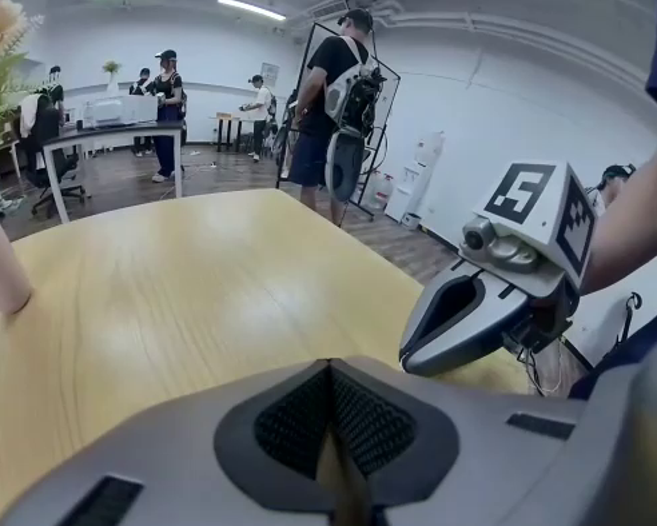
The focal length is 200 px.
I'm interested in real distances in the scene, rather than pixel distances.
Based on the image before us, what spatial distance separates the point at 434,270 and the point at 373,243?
2.334 feet

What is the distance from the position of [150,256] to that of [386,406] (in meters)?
0.285

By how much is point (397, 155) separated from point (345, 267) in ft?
10.002

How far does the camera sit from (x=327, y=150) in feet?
3.450

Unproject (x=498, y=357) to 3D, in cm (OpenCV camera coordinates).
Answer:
(22.7, 12.6, 20.8)

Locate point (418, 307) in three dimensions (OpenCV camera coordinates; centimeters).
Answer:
(8.5, 4.2, 17.8)

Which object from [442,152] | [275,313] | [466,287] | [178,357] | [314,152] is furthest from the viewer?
[442,152]

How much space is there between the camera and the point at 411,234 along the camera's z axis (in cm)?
258.4

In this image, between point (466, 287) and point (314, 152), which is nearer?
point (466, 287)

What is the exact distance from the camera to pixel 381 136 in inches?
81.23

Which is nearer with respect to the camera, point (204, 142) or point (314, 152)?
point (314, 152)

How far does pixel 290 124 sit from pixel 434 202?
2.078 metres

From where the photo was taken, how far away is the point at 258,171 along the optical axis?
3.029 metres

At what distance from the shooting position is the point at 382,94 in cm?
170.9

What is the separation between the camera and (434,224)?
8.463ft

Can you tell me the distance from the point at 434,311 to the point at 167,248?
1.029 ft

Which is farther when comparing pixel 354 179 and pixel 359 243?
pixel 354 179

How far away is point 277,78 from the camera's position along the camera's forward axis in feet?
12.034

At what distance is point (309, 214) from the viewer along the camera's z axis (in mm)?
395

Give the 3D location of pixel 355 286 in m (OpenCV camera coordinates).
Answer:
(0.035, 0.030, 0.255)

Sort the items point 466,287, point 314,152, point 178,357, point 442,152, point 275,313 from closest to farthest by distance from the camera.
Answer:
1. point 178,357
2. point 466,287
3. point 275,313
4. point 314,152
5. point 442,152

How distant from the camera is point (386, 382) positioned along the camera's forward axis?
0.075 metres

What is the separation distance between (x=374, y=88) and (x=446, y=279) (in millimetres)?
1225
